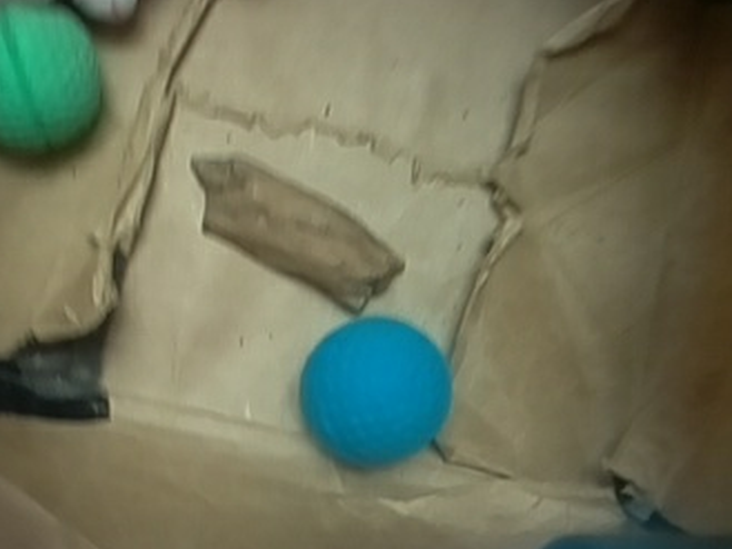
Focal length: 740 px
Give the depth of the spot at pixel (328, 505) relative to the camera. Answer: 210 mm.
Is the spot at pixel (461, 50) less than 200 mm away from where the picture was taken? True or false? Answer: False.
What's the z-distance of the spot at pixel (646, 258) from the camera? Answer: 236 mm.
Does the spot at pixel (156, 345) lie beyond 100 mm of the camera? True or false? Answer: True.
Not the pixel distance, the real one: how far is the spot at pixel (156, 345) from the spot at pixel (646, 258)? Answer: 148 mm.
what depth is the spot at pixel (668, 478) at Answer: 201 mm.
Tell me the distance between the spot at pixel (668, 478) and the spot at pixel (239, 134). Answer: 153 mm.
